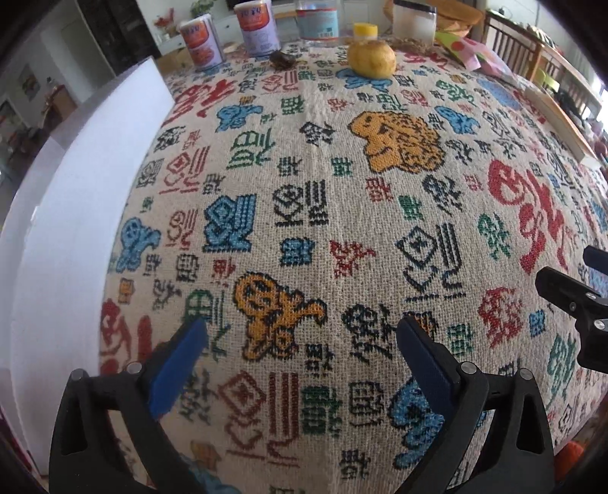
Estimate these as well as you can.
camera range gap the spot at (209,132) over the spot at (203,189): 3.5 cm
the spot at (171,347) distance to camera: 7.7 cm
the spot at (139,327) or the spot at (276,409) farther away: The spot at (139,327)
the spot at (330,230)-to-spot at (404,103) depth gap: 5.3 cm
